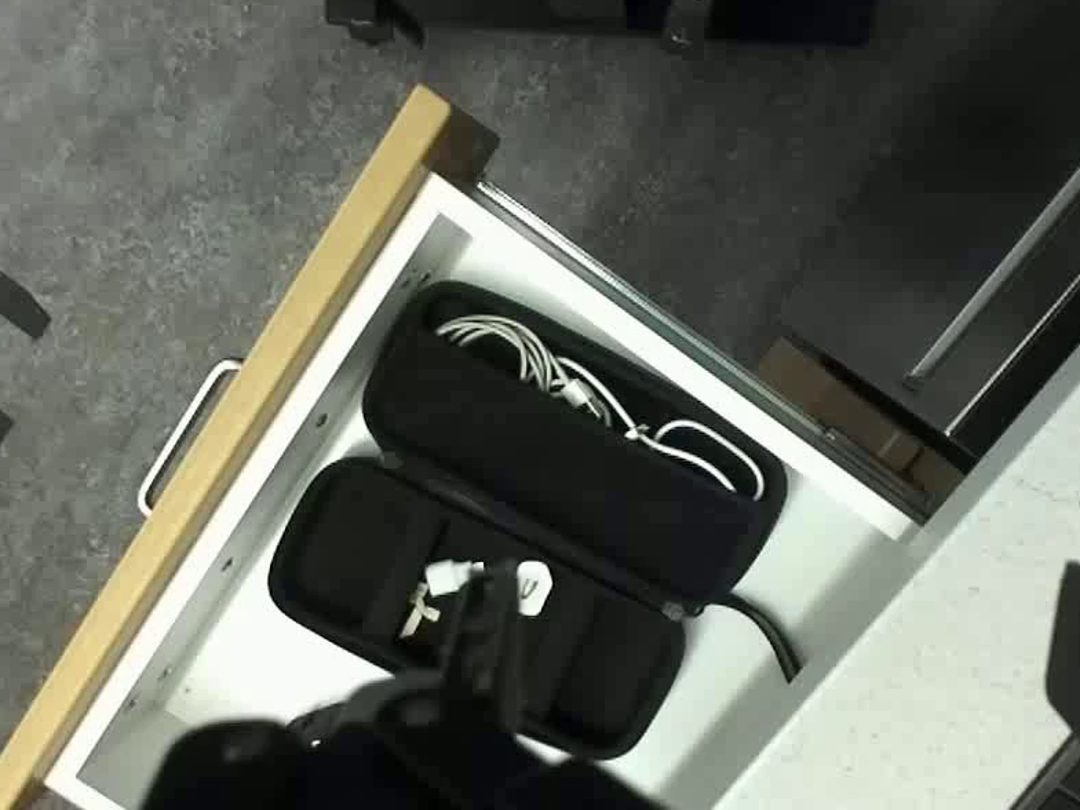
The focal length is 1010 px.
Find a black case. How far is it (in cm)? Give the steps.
Location: (506, 481)
Opposite edges: (380, 447), (690, 613)
Apparent size = √((690 - 380)² + (613 - 447)²) = 352 px
Actual size ≈ 19.4 cm
Distance from the camera = focal length × actual size / apparent size = 1010 × 19.4 / 352 = 55.7 cm
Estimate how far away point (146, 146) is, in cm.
127.0
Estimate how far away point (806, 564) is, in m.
0.559
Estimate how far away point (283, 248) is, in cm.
128.7
